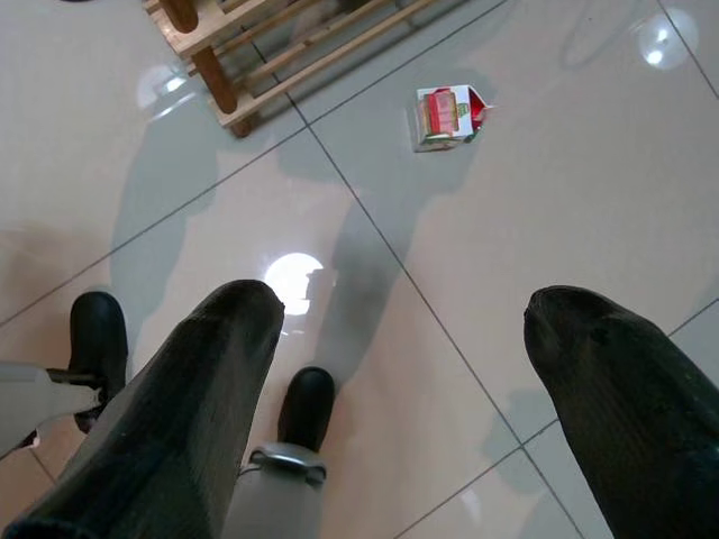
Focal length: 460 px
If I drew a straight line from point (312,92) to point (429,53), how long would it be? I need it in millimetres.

It's about 189 millimetres.

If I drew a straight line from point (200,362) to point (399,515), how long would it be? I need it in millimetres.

It's about 704 millimetres.

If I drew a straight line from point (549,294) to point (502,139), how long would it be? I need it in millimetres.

It's about 656 millimetres.

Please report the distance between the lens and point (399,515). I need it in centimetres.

I'd estimate 66 centimetres.

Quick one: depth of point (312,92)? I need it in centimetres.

67 centimetres or so.

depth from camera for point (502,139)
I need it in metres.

Estimated at 0.69 metres.

